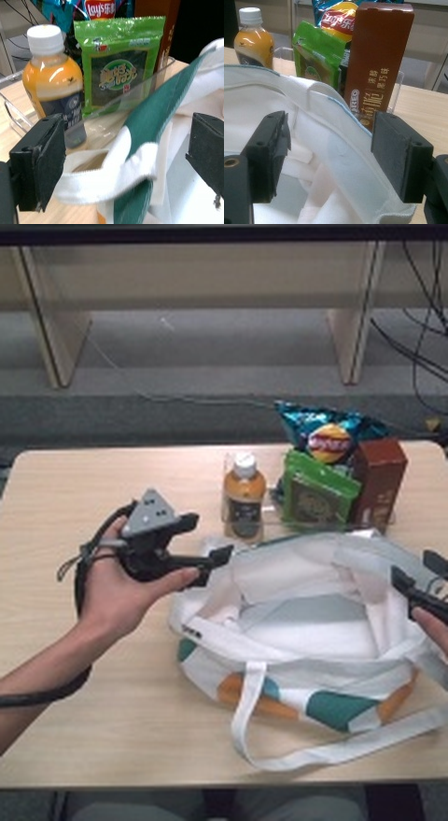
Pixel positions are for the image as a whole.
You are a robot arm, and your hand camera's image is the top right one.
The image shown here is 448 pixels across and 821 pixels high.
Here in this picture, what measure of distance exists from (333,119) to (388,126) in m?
0.075

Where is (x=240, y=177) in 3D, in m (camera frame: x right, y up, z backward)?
(-0.027, -0.019, -0.055)

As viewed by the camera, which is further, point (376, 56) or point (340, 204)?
point (376, 56)

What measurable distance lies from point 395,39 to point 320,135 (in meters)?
0.117

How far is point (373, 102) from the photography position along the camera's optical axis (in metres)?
0.247

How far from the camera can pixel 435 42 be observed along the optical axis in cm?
142.9

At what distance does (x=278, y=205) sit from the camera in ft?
0.730

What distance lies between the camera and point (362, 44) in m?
0.211

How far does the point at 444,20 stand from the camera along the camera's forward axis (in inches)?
53.01

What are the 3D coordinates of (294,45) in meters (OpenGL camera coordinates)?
(-0.060, 0.097, -0.289)

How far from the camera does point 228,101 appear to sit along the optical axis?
23.1 cm

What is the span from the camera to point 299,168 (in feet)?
0.819

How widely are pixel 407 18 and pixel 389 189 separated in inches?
5.92

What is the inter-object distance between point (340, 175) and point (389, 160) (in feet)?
0.274

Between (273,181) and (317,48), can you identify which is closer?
(273,181)

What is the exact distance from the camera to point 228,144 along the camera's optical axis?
0.258 meters

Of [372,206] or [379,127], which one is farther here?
[372,206]
